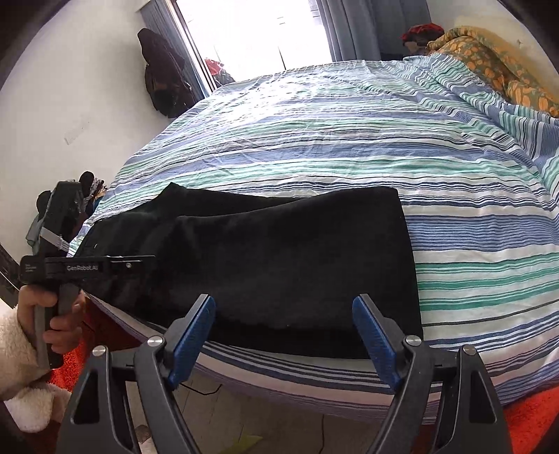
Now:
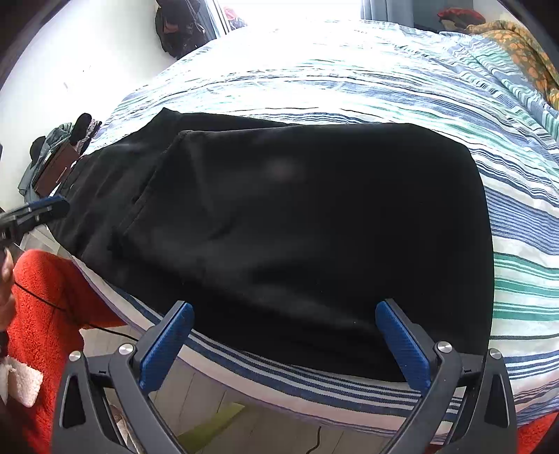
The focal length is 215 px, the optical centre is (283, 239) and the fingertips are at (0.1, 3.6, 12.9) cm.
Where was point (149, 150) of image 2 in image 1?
[166, 219]
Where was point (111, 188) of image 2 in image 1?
[138, 249]
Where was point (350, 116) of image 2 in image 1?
[315, 181]
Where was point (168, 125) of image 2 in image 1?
[177, 197]
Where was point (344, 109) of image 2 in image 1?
[310, 175]
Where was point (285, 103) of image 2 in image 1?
[266, 175]
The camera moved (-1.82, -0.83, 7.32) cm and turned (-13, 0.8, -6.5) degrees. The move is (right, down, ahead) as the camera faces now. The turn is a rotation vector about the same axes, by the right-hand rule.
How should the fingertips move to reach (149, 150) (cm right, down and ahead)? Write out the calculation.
Match in image 1: (166, 219)
Lens distortion: too large to triangulate
Depth: about 22.4 cm
Right of the camera: about -17.6 cm
Down from the camera: about -11.6 cm
From the fingertips = (right, down, depth) - fingertips = (-17.6, -11.6, 22.4) - (0.1, 3.6, 12.9) = (-17.7, -15.2, 9.5) cm
Between the fingers? no
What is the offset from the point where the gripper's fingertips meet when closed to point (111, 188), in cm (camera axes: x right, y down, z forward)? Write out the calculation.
Match in image 1: (138, 249)
Lens distortion: too large to triangulate
Depth: about 21.0 cm
Right of the camera: about -22.7 cm
Down from the camera: about -6.7 cm
From the fingertips = (right, down, depth) - fingertips = (-22.7, -6.7, 21.0) - (0.1, 3.6, 12.9) = (-22.8, -10.3, 8.1) cm
Between the fingers? no
